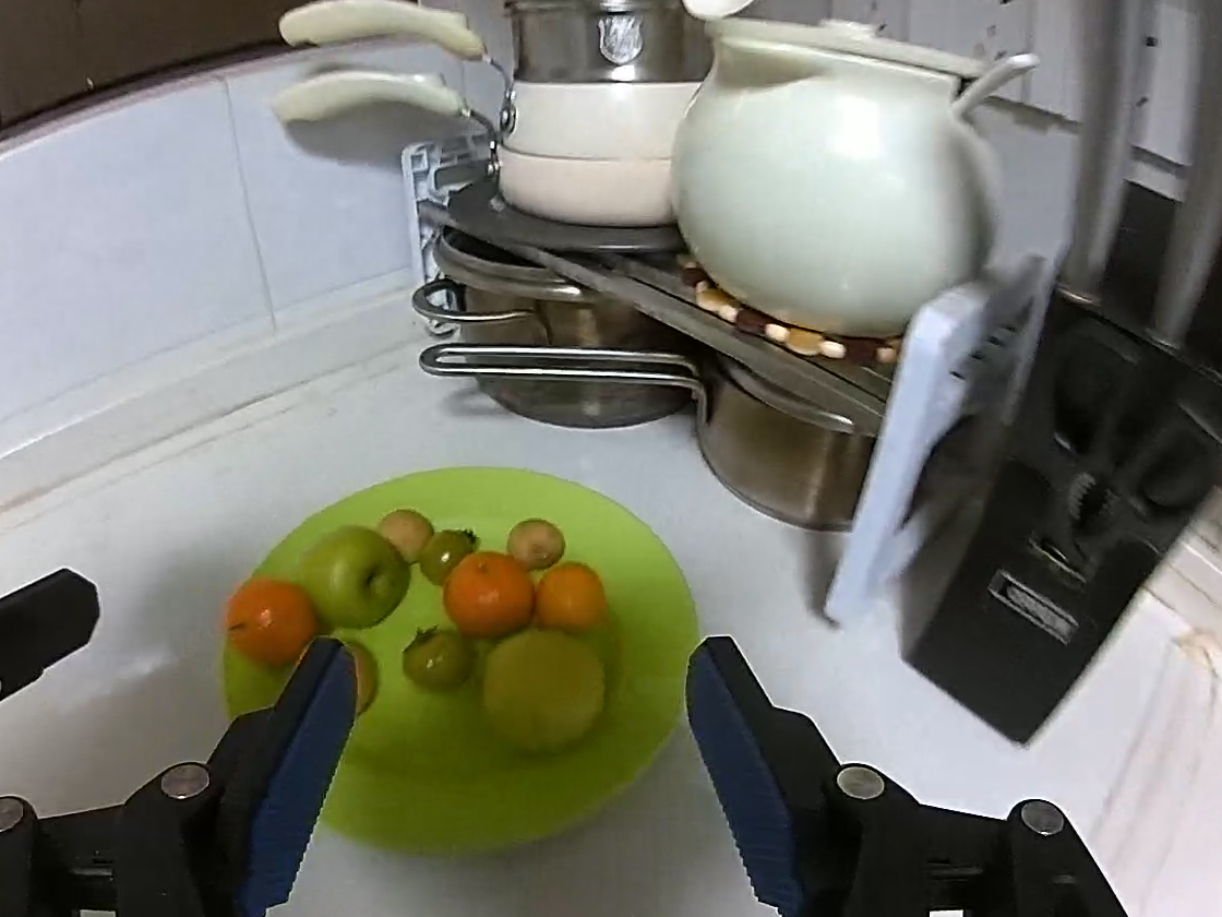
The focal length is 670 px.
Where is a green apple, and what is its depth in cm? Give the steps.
Location: (357, 575)
Endpoints: (326, 536), (384, 617)
Span in the image = sqrt((384 - 326)**2 + (617 - 536)**2) = 100 px
Physical span ~ 4.7 cm
Depth = focal length * physical span / span in the image = 670 * 4.7 / 100 = 31.5 cm
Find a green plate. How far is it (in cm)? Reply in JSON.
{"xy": [430, 783], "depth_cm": 24.6}
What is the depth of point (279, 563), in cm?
33.5
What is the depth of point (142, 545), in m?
0.38
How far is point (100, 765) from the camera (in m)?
0.25
